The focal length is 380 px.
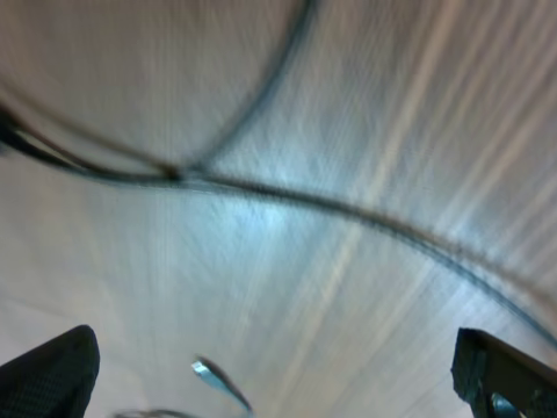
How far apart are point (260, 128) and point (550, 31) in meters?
0.083

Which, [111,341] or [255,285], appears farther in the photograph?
[111,341]

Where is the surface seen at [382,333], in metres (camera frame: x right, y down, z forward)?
(0.054, 0.065, 0.196)

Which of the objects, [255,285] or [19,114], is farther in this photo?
[255,285]

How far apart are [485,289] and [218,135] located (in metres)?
0.125

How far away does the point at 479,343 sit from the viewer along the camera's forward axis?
0.282ft

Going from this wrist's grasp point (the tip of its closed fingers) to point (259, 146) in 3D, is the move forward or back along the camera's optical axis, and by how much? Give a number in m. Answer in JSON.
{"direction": "forward", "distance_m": 0.038}

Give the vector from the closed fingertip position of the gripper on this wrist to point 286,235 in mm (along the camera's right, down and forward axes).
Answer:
(3, -23, 66)

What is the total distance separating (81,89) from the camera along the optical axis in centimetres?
13.4

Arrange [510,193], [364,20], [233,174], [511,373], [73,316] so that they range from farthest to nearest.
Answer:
1. [73,316]
2. [233,174]
3. [510,193]
4. [364,20]
5. [511,373]

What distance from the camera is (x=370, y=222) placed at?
0.476 ft

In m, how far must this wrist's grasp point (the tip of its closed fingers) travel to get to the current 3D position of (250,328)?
0.135

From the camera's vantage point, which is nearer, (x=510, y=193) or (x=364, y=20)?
(x=364, y=20)

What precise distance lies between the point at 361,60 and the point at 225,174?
66 millimetres

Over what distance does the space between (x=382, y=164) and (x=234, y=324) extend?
0.467 feet

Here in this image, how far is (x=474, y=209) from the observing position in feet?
0.428

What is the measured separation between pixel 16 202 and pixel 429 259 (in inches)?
7.87

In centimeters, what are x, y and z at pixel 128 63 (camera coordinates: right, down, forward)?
(-4.9, -4.8, 12.3)

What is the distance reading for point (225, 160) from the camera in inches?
5.55

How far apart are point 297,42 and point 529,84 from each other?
64 millimetres

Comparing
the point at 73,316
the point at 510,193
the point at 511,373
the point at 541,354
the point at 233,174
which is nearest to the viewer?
the point at 511,373

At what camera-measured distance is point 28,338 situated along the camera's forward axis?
12.81 inches

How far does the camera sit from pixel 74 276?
230mm

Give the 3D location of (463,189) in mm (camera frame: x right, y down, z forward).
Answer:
(63, -6, 126)

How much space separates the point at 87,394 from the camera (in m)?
0.090

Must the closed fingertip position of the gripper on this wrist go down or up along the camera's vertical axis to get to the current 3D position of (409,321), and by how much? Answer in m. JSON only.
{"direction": "down", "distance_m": 0.020}

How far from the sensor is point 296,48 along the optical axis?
107 mm
